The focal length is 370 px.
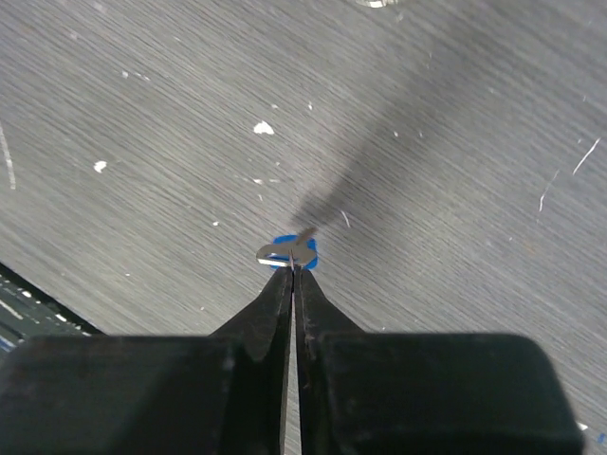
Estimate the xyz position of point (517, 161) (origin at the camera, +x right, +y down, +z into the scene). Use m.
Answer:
(0.103, -0.033, 0.174)

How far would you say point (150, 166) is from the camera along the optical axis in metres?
0.215

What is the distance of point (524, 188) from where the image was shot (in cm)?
17.7

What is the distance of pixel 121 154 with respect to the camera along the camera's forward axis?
0.216 m

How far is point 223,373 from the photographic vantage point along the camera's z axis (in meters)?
0.035

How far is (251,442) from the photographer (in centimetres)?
5.5

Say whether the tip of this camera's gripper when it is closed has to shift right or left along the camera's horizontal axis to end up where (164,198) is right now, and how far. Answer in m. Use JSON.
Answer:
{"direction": "left", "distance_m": 0.077}

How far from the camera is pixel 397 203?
192 millimetres

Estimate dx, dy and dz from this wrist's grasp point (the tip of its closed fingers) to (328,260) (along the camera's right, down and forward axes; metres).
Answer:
(0.019, -0.002, 0.061)

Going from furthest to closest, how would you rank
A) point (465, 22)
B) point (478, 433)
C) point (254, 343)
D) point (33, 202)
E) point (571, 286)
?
point (33, 202)
point (571, 286)
point (465, 22)
point (254, 343)
point (478, 433)

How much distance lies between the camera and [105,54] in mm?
199

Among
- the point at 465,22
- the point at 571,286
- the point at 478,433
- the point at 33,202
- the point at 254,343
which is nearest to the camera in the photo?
the point at 478,433

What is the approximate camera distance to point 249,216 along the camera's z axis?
21.2 cm

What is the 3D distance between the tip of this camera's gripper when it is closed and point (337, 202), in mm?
64

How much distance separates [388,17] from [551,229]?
0.418ft

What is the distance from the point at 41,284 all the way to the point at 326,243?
211mm

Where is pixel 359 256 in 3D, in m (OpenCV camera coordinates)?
(0.034, 0.014, 0.206)

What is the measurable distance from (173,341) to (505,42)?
0.608 feet

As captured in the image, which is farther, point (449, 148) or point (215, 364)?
point (449, 148)

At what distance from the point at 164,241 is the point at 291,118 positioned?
0.110 metres

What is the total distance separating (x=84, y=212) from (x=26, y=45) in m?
0.098

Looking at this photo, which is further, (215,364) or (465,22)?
(465,22)

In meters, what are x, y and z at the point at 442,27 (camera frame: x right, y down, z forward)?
(0.063, -0.090, 0.163)

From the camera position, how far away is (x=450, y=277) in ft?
0.653

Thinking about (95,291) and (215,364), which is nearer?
(215,364)

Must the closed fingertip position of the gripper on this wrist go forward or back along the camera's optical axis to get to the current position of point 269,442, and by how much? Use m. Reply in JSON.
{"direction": "back", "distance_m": 0.077}

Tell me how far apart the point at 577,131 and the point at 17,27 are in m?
0.291
